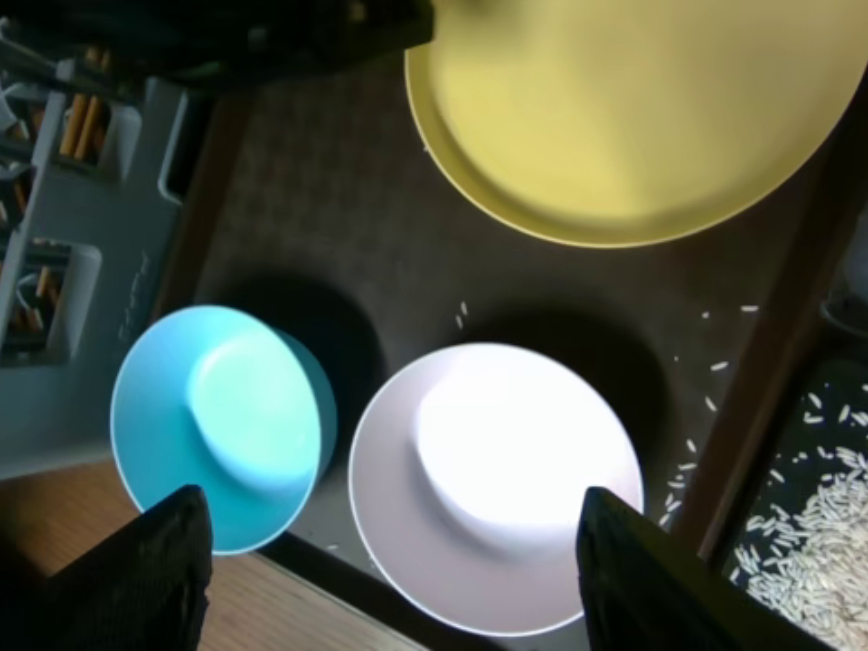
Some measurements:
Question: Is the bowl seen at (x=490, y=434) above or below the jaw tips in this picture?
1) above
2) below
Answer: 1

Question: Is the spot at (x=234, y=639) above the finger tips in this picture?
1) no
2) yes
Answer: 1

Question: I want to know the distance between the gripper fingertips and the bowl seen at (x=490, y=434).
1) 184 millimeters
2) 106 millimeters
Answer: 1

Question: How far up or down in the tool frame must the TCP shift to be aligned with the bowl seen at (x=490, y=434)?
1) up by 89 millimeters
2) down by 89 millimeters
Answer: 2

